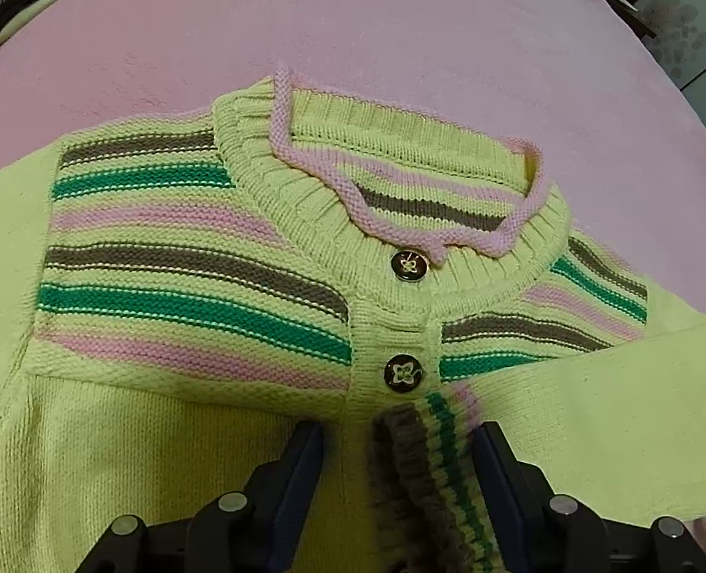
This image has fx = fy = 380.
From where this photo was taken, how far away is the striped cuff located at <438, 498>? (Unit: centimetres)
Around 9.9 cm
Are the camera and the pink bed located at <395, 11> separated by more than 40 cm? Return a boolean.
False
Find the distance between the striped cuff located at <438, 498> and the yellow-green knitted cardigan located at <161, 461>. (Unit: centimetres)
Around 8.4 cm
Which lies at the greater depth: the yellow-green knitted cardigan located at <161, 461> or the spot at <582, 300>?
The spot at <582, 300>
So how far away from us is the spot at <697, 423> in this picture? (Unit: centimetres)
Around 13.0 cm
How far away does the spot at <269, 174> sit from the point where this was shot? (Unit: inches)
Around 5.1 in
